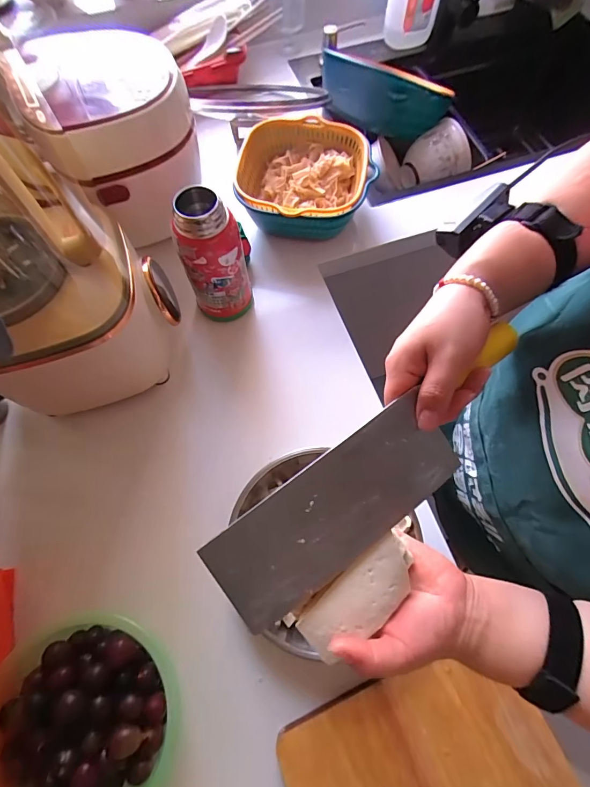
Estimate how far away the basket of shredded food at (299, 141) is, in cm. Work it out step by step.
Edge pixels: (234, 178), (376, 177)
True size across the line of sight ≈ 23.6 cm
Size in the image = √((376 − 234)² + (178 − 177)²) = 142 px
Focal length ≈ 380 px
Distance = focal length × true size / size in the image = 380 × 23.6 / 142 = 63.2 cm
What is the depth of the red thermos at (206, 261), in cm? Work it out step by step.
Edge pixels: (193, 185), (232, 320)
True size across the line of sight ≈ 18.7 cm
Size in the image = √((232 − 193)² + (320 − 185)²) = 141 px
Distance = focal length × true size / size in the image = 380 × 18.7 / 141 = 50.4 cm
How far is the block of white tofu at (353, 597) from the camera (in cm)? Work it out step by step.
Edge pixels: (309, 644), (412, 557)
True size across the line of sight ≈ 10.1 cm
Size in the image = √((412 − 309)² + (644 − 557)²) = 135 px
Distance = focal length × true size / size in the image = 380 × 10.1 / 135 = 28.4 cm
